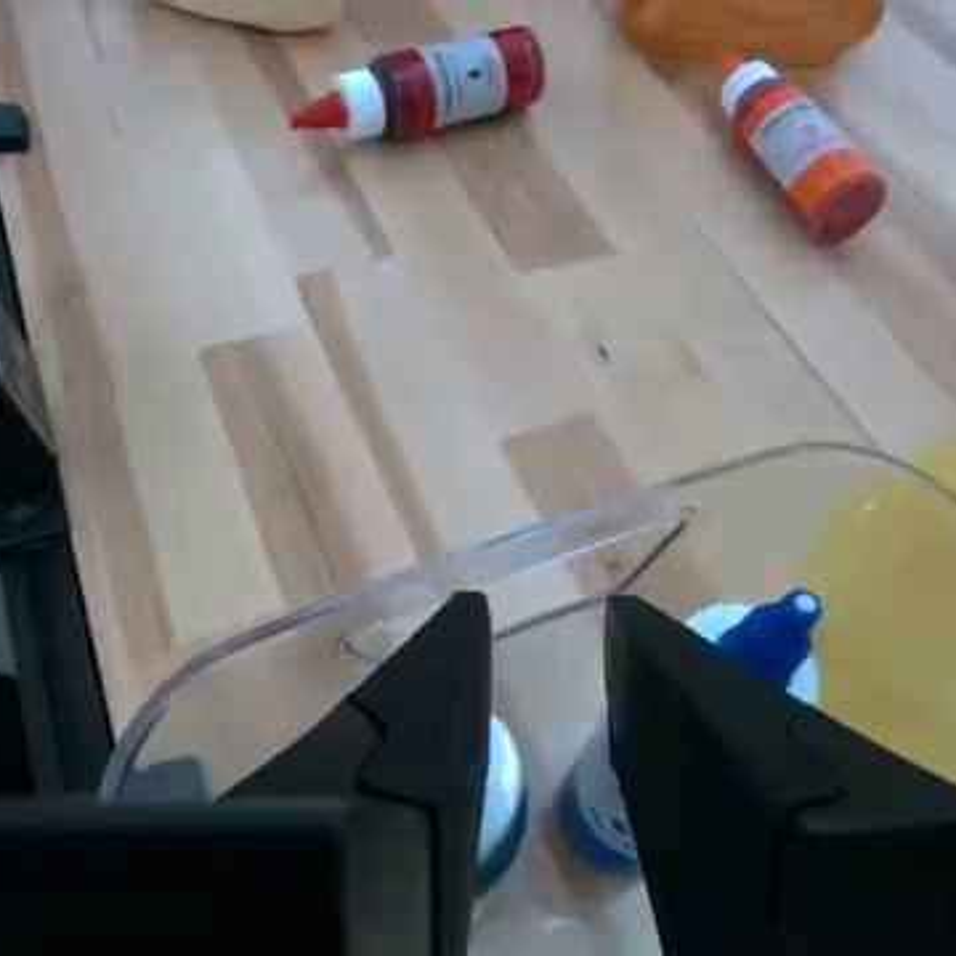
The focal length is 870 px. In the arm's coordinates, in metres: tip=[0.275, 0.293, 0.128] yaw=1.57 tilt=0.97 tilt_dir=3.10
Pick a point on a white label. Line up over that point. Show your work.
White label: at (463, 62)
Where the gripper would land: (475, 862)
Error right in the picture ~ -0.007 m
Error up in the picture ~ 0.321 m
Picture right, in the arm's axes = (cos(yaw), sin(yaw)) = (cos(1.57), sin(1.57)) = (0.001, 1.000)
Picture up, in the arm's axes = (-sin(yaw), cos(yaw)) = (-1.000, 0.001)
Move = error right * picture right + error up * picture up = -0.007 * (0.001, 1.000) + 0.321 * (-1.000, 0.001) = (-0.321, -0.007) m
Target = tip + move = (0.275, 0.293) + (-0.321, -0.007) = (-0.046, 0.286) m
Distance to move = sqrt((-0.321)**2 + (-0.007)**2) = 0.321 m
Lined up to begin with (within 0.02 m)? 0.321 >= 0.02, so no
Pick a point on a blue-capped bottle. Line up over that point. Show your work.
Blue-capped bottle: at (766, 636)
Where the gripper would land: (475, 862)
Error right in the picture ~ 0.039 m
Error up in the picture ~ 0.012 m
Picture right, in the arm's axes = (cos(yaw), sin(yaw)) = (cos(1.57), sin(1.57)) = (0.001, 1.000)
Picture up, in the arm's axes = (-sin(yaw), cos(yaw)) = (-1.000, 0.001)
Move = error right * picture right + error up * picture up = 0.039 * (0.001, 1.000) + 0.012 * (-1.000, 0.001) = (-0.012, 0.039) m
Target = tip + move = (0.275, 0.293) + (-0.012, 0.039) = (0.263, 0.332) m
Distance to move = sqrt((-0.012)**2 + 0.039**2) = 0.041 m
Lined up to begin with (within 0.02 m)? 0.041 >= 0.02, so no
